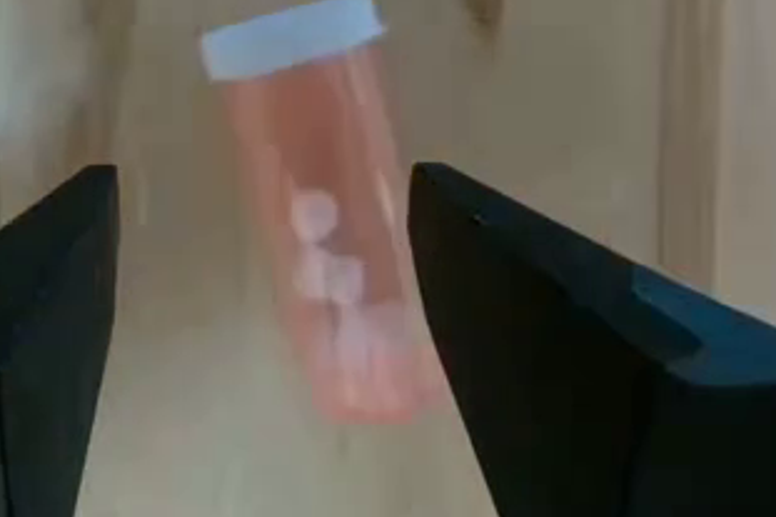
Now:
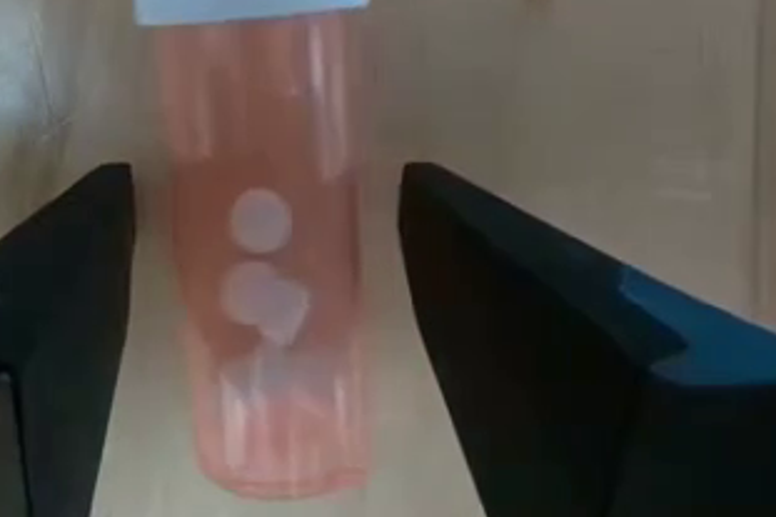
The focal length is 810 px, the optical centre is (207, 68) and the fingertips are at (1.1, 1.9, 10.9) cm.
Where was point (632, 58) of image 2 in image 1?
[562, 89]
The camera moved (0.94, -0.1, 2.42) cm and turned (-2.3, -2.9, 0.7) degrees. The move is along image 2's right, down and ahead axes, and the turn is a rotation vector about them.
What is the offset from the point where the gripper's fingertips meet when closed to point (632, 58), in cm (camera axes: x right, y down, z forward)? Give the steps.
Match in image 1: (562, 89)
Lens distortion: small, but the shift is too small to rely on once the turn is undone
Depth ≈ 11.3 cm
Right of the camera = (x − centre x) × depth ÷ focal length = (632 − 207) × 11.3 ÷ 810 = 5.9 cm
Down from the camera = (y − centre y) × depth ÷ focal length = (58 − 68) × 11.3 ÷ 810 = -0.1 cm
From the fingertips = (right, down, depth) − fingertips = (5.9, -0.1, 11.3) − (1.1, 1.9, 10.9) = (4.8, -2.0, 0.4) cm
Between the fingers? maybe
